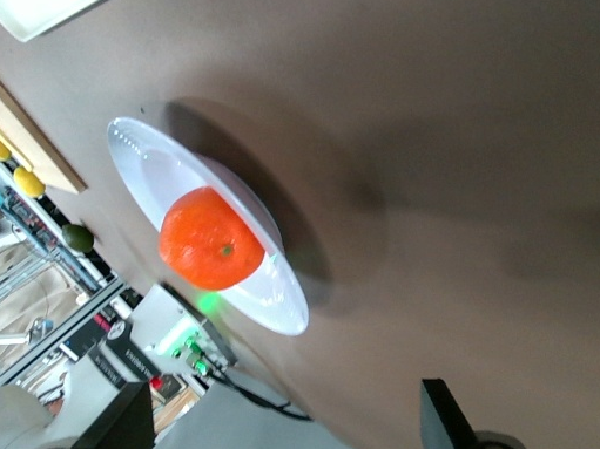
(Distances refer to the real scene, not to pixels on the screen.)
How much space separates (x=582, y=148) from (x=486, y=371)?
0.578 ft

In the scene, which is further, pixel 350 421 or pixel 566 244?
pixel 350 421

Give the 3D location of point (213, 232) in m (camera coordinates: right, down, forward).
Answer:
(-0.056, 0.005, 0.299)

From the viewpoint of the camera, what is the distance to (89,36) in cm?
35.1

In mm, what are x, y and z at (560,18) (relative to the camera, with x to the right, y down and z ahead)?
(73, -58, 122)

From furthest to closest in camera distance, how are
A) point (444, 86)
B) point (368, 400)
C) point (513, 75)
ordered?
point (368, 400) → point (444, 86) → point (513, 75)

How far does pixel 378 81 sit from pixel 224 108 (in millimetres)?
128

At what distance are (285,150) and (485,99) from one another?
0.13m

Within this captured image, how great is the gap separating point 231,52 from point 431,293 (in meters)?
0.17

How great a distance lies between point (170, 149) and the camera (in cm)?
29.0

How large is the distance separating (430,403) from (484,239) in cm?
9.2

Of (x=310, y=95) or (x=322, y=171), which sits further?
(x=322, y=171)

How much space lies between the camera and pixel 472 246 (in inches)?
8.24

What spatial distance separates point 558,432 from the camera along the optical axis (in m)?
0.26

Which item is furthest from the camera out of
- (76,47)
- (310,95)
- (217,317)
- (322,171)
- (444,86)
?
(217,317)

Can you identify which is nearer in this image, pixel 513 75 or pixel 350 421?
pixel 513 75

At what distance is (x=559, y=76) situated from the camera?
13.3 cm

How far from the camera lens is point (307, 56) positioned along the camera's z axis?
20.2 cm

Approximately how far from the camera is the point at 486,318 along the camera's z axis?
23.8 cm

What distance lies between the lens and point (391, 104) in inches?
7.34

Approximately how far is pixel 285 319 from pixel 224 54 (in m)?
0.21

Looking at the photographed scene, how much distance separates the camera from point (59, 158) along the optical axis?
76.0cm

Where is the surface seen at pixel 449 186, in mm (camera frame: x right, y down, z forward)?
(65, -16, 195)
